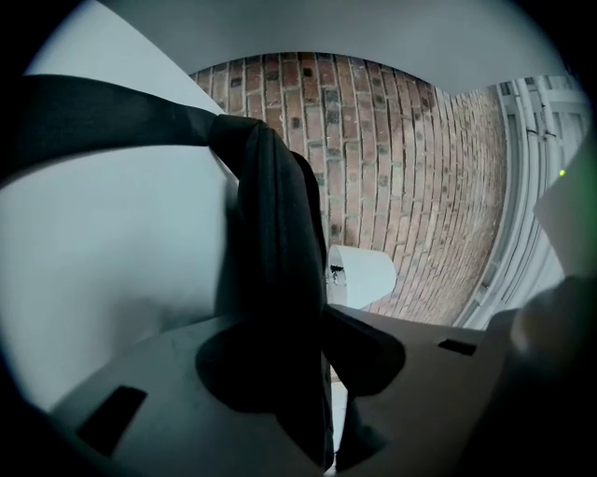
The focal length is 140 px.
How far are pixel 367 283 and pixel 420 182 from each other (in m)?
0.463

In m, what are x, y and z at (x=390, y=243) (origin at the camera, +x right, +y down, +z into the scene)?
(0.374, 0.028, 0.522)

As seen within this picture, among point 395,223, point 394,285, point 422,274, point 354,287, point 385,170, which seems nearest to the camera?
point 354,287

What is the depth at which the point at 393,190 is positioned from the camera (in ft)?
1.462

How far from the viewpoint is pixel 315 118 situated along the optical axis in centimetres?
35.9

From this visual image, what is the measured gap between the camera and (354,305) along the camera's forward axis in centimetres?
32.8

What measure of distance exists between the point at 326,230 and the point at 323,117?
0.374 meters

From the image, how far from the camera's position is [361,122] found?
14.26 inches

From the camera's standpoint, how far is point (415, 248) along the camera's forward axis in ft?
1.768

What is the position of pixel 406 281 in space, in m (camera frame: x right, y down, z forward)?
(0.550, 0.233, 0.608)

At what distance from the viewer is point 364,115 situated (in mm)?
354

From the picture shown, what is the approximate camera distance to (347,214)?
0.472 m

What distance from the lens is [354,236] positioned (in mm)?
502

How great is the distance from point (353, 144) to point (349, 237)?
12.55 inches

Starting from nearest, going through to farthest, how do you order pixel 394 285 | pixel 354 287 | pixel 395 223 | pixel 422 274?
pixel 354 287 → pixel 394 285 → pixel 395 223 → pixel 422 274

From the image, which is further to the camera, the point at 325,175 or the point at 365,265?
the point at 325,175

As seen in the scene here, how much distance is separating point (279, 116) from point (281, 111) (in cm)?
2.0

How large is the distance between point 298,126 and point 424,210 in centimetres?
59.1

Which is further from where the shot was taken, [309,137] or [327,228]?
[327,228]

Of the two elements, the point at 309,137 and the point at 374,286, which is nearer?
the point at 374,286

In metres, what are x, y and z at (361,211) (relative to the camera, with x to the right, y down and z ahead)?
(0.219, -0.088, 0.470)

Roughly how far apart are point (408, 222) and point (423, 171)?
0.216 m

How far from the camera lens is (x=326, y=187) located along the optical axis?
0.438m
